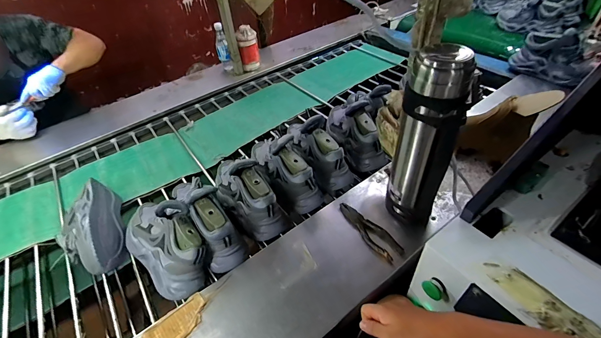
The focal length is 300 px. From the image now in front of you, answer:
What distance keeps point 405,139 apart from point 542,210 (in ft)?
0.965

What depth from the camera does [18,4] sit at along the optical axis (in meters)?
1.833

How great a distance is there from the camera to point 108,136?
1.220 meters

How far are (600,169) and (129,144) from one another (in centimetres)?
144.4

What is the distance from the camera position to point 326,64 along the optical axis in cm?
162.4

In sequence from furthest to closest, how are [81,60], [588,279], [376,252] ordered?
[81,60] > [376,252] > [588,279]

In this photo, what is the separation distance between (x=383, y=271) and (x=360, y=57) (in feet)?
4.266

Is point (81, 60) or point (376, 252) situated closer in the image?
point (376, 252)

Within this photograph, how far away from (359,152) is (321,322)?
0.508 meters

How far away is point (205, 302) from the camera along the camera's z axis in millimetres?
642

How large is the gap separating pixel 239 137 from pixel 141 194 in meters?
0.388

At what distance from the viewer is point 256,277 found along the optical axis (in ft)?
2.207

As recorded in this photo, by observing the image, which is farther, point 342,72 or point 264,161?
point 342,72

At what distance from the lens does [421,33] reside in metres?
0.575

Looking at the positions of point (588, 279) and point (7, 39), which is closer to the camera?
point (588, 279)

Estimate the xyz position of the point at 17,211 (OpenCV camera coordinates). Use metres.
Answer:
(-0.906, 0.135, 0.951)

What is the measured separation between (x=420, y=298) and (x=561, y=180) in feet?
1.325

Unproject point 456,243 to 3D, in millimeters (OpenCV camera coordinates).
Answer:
(279, 134, 532)

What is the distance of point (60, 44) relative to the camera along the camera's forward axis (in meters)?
1.269

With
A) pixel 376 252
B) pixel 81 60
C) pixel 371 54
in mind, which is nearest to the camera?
pixel 376 252

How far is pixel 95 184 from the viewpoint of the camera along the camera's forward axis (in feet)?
2.824

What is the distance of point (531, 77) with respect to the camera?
1.347m

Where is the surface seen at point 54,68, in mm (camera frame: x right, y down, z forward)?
(-954, -390, 1156)
